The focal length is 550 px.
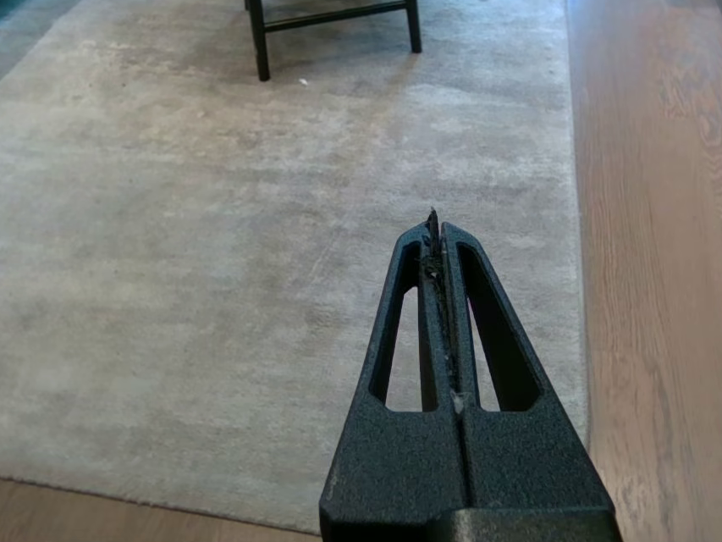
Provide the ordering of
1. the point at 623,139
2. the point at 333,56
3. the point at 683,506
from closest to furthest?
1. the point at 683,506
2. the point at 623,139
3. the point at 333,56

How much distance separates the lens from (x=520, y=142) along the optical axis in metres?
1.185

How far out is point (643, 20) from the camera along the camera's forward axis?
147.8cm

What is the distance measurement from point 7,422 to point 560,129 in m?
1.179

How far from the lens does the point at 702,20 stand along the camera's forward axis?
4.821 ft

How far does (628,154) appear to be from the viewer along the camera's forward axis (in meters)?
1.145

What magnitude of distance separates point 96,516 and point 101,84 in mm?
1079

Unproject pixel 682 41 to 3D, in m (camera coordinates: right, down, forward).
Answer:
(0.854, -0.608, 1.408)

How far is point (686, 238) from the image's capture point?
994mm

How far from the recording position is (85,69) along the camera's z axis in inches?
57.89

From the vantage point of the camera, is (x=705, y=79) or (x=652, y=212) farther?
(x=705, y=79)

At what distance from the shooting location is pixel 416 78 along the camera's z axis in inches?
53.52

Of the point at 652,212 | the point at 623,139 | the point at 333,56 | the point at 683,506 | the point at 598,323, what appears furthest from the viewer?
the point at 333,56

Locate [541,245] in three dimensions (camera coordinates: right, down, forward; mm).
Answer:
(333, -47, 998)

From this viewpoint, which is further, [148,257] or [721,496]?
[148,257]

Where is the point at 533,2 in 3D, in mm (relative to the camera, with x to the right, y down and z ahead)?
(502, -776, 1566)

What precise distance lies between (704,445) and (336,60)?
1.176 metres

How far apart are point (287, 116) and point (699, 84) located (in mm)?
997

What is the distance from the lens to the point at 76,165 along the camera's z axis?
4.041 feet

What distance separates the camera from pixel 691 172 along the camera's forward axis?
110.1 cm

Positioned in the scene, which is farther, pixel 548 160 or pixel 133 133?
pixel 133 133

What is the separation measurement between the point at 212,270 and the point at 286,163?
304 millimetres

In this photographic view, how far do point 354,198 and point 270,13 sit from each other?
799 mm
